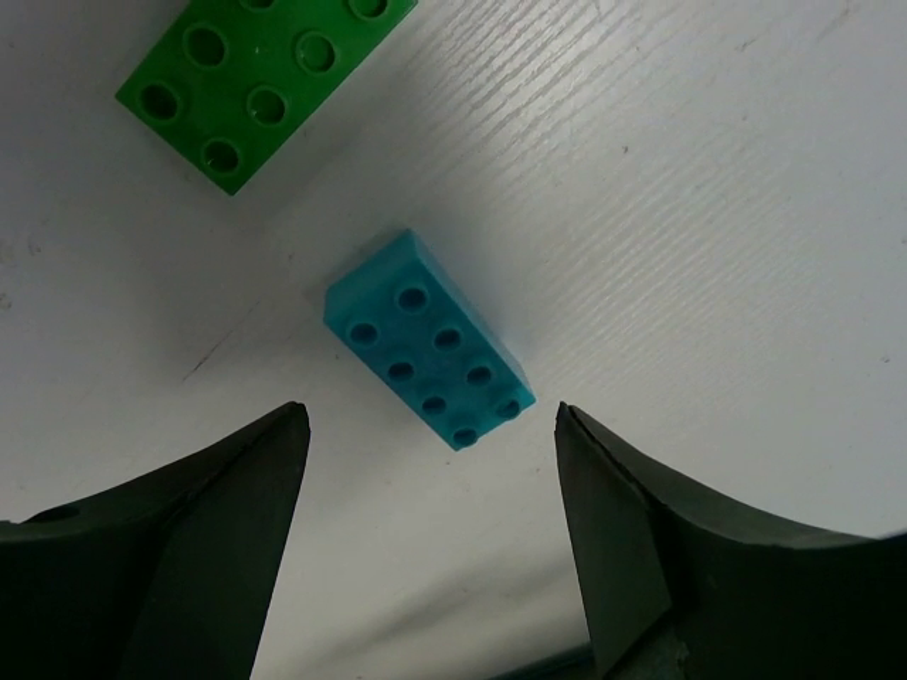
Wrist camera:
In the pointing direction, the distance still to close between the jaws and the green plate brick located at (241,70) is 4.1 centimeters.
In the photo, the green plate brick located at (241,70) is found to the left of the gripper.
